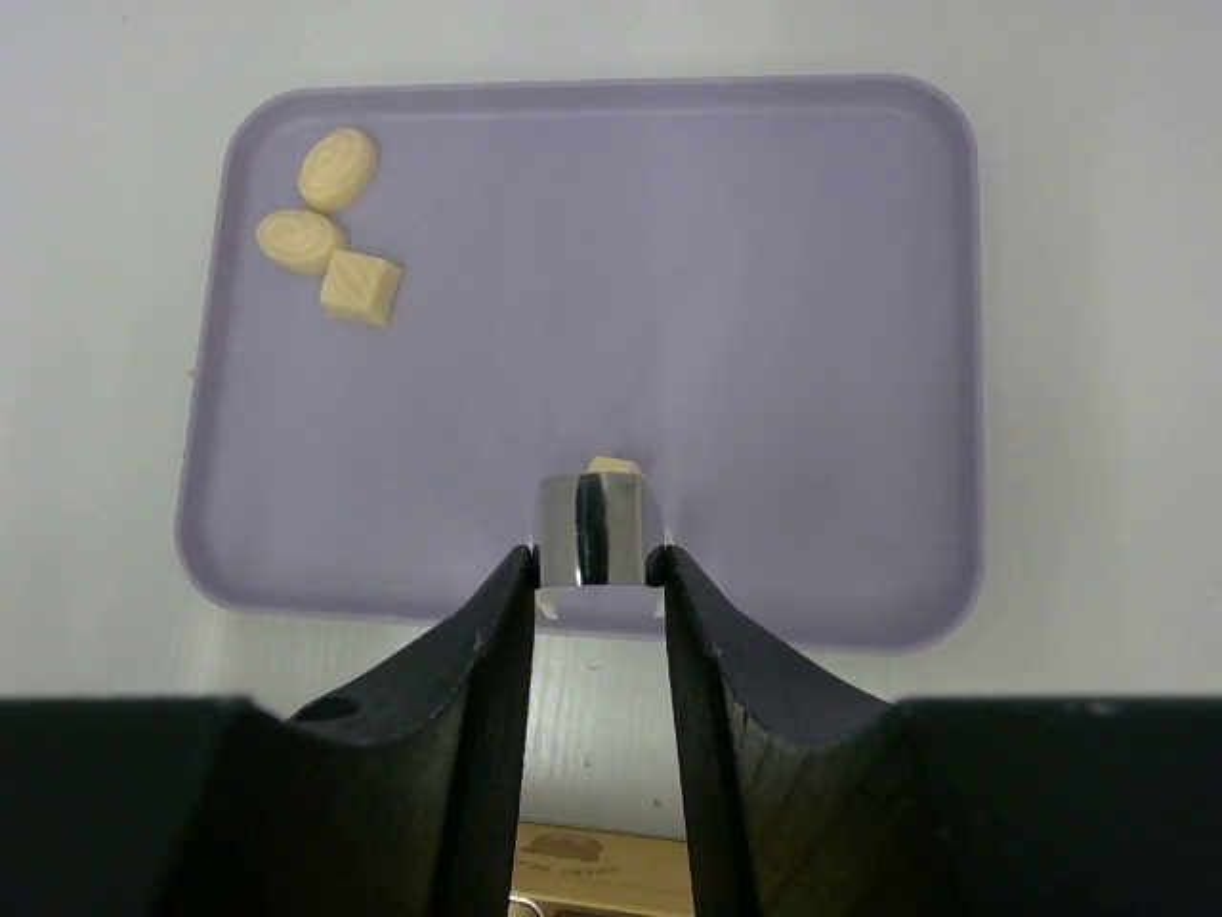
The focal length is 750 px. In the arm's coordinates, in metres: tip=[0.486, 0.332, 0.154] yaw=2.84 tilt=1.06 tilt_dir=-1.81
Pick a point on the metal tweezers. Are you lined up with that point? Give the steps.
Metal tweezers: at (596, 532)
Spot straight below the gripper: (597, 564)
Gap right in the picture ≈ 0.003 m
Gap up in the picture ≈ 0.005 m
Picture right, in the arm's axes = (cos(yaw), sin(yaw)) = (cos(2.84), sin(2.84)) = (-0.955, 0.297)
Picture up, in the arm's axes = (-sin(yaw), cos(yaw)) = (-0.297, -0.955)
Move = gap right × picture right + gap up × picture up = 0.003 × (-0.955, 0.297) + 0.005 × (-0.297, -0.955) = (-0.004, -0.004) m
New position = tip + move = (0.486, 0.332) + (-0.004, -0.004) = (0.482, 0.328) m
Length of the move = √((-0.004)² + (-0.004)²) = 0.006 m
Lined up (within 0.02 m)? 0.006 < 0.02, so yes
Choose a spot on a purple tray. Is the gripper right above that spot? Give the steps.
Purple tray: at (764, 287)
Spot straight below the gripper: (597, 564)
Gap right in the picture ≈ 0.049 m
Gap up in the picture ≈ 0.115 m
Picture right, in the arm's axes = (cos(yaw), sin(yaw)) = (cos(2.84), sin(2.84)) = (-0.955, 0.297)
Picture up, in the arm's axes = (-sin(yaw), cos(yaw)) = (-0.297, -0.955)
Move = gap right × picture right + gap up × picture up = 0.049 × (-0.955, 0.297) + 0.115 × (-0.297, -0.955) = (-0.081, -0.095) m
New position = tip + move = (0.486, 0.332) + (-0.081, -0.095) = (0.405, 0.237) m
Length of the move = √((-0.081)² + (-0.095)²) = 0.125 m
Lined up (within 0.02 m)? 0.125 ≥ 0.02, so no
